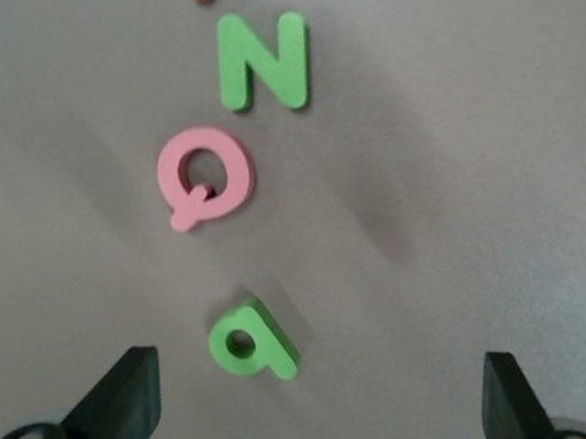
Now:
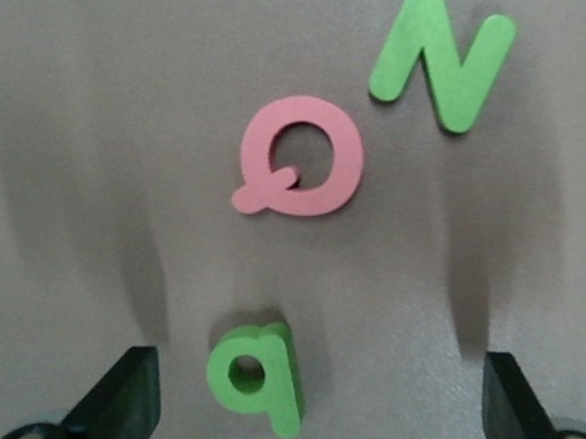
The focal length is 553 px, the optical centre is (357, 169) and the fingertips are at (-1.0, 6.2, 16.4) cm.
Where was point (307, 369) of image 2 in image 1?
[286, 324]
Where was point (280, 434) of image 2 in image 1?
[284, 377]
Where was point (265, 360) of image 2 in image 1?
[248, 328]
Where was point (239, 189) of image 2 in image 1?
[173, 216]
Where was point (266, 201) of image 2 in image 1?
[195, 215]
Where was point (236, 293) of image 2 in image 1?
[209, 286]
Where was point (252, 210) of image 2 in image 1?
[188, 227]
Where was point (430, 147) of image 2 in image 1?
[289, 125]
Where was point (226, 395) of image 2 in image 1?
[231, 364]
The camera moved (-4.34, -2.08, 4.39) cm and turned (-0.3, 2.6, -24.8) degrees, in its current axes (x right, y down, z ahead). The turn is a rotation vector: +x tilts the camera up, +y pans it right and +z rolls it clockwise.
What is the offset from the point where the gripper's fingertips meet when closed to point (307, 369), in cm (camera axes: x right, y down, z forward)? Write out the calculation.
Match in image 1: (286, 324)
Lens distortion: small
Corrected for the turn = (286, 324) rotated by (0.3, -2.6, 24.8) degrees = (203, 273)
Disparity in x = 203 - 307 = -104 px
Pixels from centre = 203 - 357 = -154 px
Depth = (focal length * move right - pixels from centre * move ahead) / disparity = (553 * (-4.34) - (-154) * 4.39) / (-104) = (-2400.02 - (-676.06)) / (-104) = -1723.96 / (-104) = 16.6 cm
Right of the camera = (x - centre x) * depth / focal length = (307 - 357) * 16.6 / 553 = -1.5 cm
Down from the camera = (y - centre y) * depth / focal length = (369 - 169) * 16.6 / 553 = 6.0 cm
Offset = (right, down, depth) - fingertips = (-1.5, 6.0, 16.6) - (-1.0, 6.2, 16.4) = (-0.5, -0.2, 0.2) cm
Would closing now pinch that exact spot? yes
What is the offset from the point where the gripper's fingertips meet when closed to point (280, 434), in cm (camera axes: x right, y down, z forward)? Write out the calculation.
Match in image 1: (284, 377)
Lens distortion: small
Corrected for the turn = (284, 377) rotated by (0.3, -2.6, 24.8) degrees = (178, 320)
Disparity in y = 320 - 434 = -114 px
Pixels from centre = 320 - 169 = 151 px
Depth = (focal length * move down - pixels from centre * move ahead) / disparity = (553 * (-2.08) - 151 * 4.39) / (-114) = (-1150.24 - 662.89) / (-114) = -1813.13 / (-114) = 15.9 cm
Right of the camera = (x - centre x) * depth / focal length = (280 - 357) * 15.9 / 553 = -2.2 cm
Down from the camera = (y - centre y) * depth / focal length = (434 - 169) * 15.9 / 553 = 7.6 cm
Offset = (right, down, depth) - fingertips = (-2.2, 7.6, 15.9) - (-1.0, 6.2, 16.4) = (-1.2, 1.4, -0.5) cm
Would closing now pinch that exact spot? maybe
